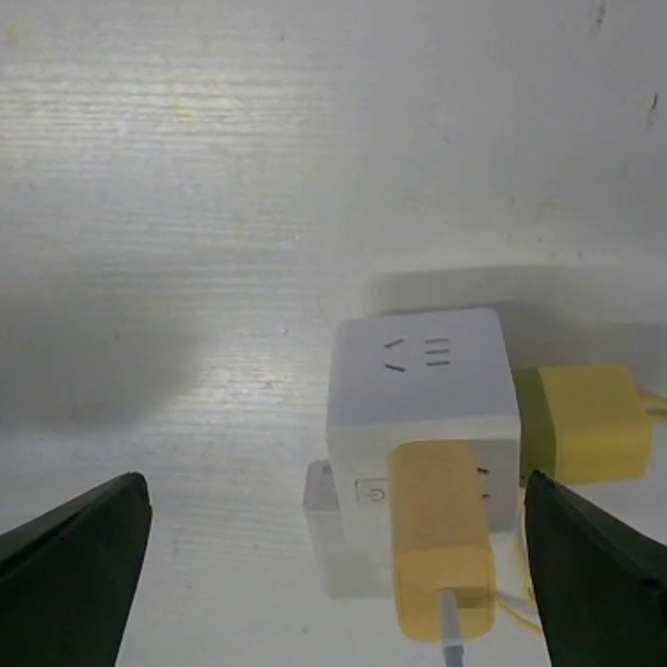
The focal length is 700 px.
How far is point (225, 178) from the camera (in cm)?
27.2
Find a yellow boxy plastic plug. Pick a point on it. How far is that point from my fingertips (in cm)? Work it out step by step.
Where the fingertips would meet: pixel (332, 492), depth ≈ 14.9 cm
Yellow boxy plastic plug: pixel (440, 529), depth ≈ 18.5 cm
Forward = object depth - fingertip depth = 18.5 - 14.9 = 3.6 cm
Right of the fingertips ≈ 2.7 cm
Down from the fingertips ≈ 1.4 cm
Straight-line distance = √(forward² + right² + down²) = √(3.6² + 2.7² + 1.4²) = 4.7 cm
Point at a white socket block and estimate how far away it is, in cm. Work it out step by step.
Pixel: (417, 377)
Edges: (327, 443), (519, 416)
Apparent span = √((519 - 327)² + (443 - 416)²) = 194 px
Physical span ≈ 5.9 cm
Distance from the camera = focal length · physical span / apparent span = 700 · 5.9 / 194 = 21.3 cm
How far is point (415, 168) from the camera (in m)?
0.264
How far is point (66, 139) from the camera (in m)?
0.273
